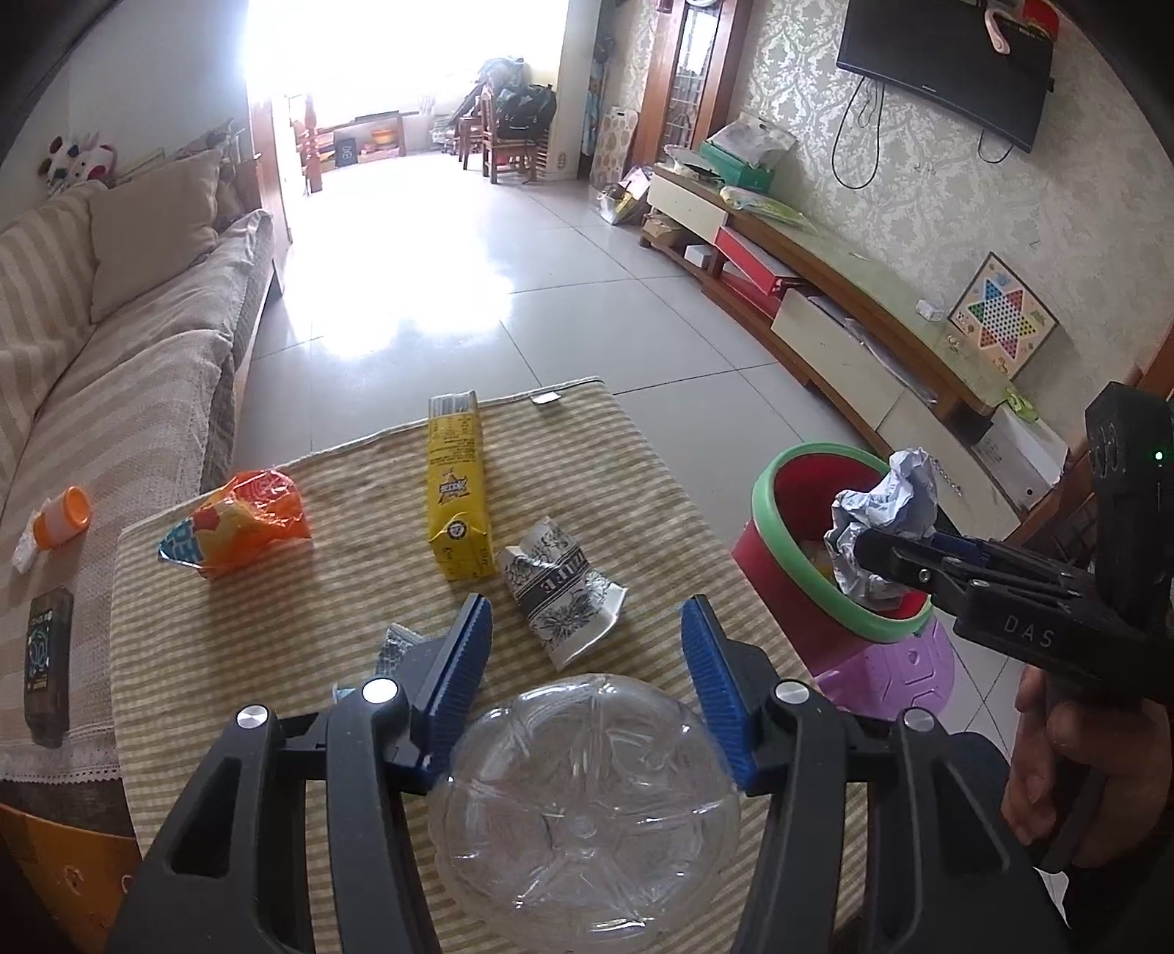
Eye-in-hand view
Q: From the viewpoint of the camera, is the paper ball to the right or left of the yellow carton near 458,492? Format: JSON
A: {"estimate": "right"}
Q: Image-space vertical direction needed to move the low TV cabinet near 844,315 onto the paper ball: up or down? Format: JSON
A: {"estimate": "down"}
Q: The crushed paper cup is the target. Does the paper ball need to go farther from the camera or closer to it to reach it? Answer with one word. Format: JSON
A: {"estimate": "farther"}
